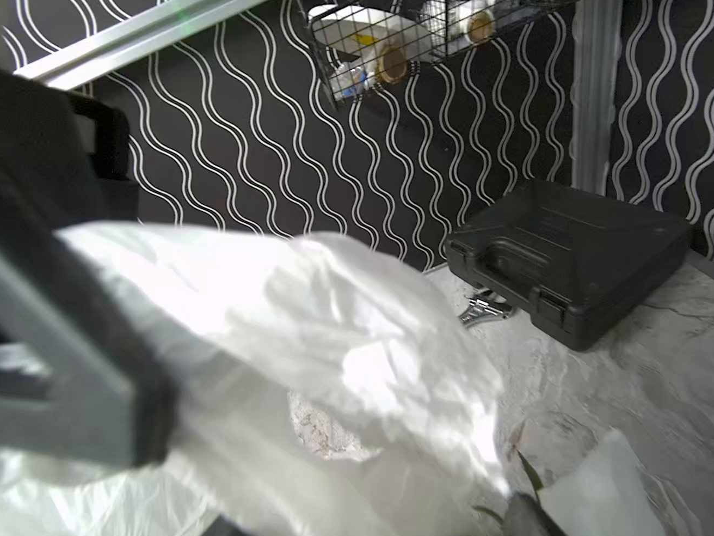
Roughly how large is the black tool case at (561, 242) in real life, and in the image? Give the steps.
Actual size ≈ 22.6 cm
Opposite edges: (498, 201), (645, 296)
Size in the image = √((645 - 498)² + (296 - 201)²) = 175 px
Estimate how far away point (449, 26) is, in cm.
34.6
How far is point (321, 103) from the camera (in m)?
0.47
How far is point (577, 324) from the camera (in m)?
0.39
